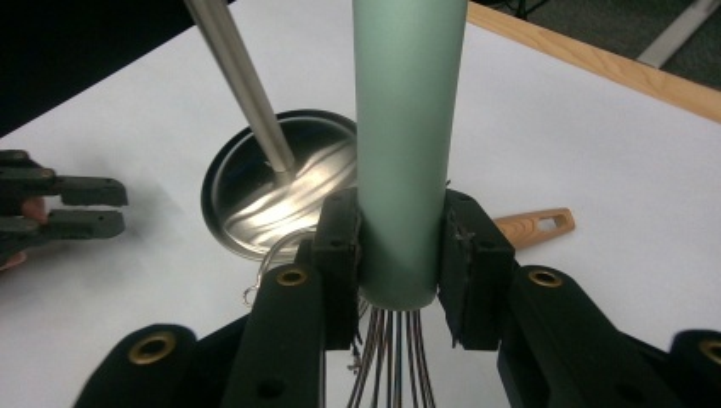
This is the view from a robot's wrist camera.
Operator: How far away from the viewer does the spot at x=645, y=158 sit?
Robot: Close to 27.1 cm.
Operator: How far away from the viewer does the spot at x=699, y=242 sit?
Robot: Close to 23.5 cm.
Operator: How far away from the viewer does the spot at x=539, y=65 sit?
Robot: Close to 33.4 cm.
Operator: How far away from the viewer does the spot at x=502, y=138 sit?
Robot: Close to 29.7 cm.
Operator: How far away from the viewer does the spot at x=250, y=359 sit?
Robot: Close to 5.2 cm.
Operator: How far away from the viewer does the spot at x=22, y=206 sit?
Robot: Close to 25.7 cm.
